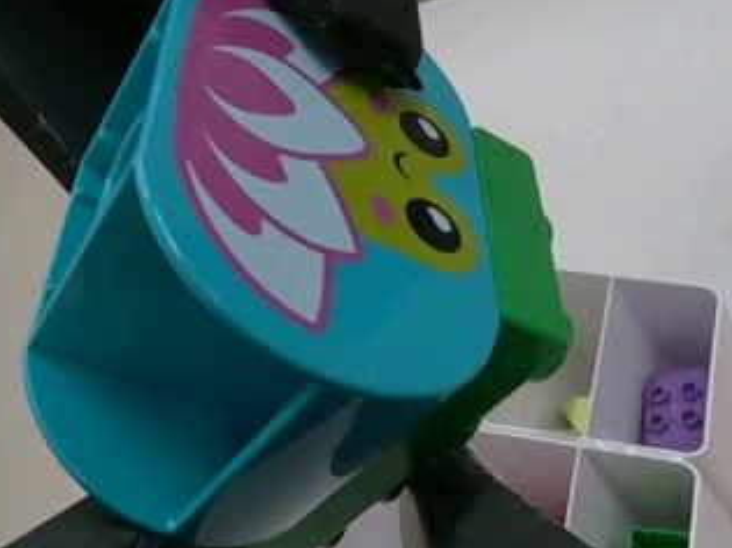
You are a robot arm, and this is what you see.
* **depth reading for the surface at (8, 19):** 12.8 centimeters
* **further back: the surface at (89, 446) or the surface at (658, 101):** The surface at (658, 101)
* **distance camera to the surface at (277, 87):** 9.3 centimeters
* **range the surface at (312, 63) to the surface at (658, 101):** 60.4 centimeters
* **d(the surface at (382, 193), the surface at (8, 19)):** 7.0 centimeters
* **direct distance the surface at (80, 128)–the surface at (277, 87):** 4.2 centimeters
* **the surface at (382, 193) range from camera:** 9.1 centimeters
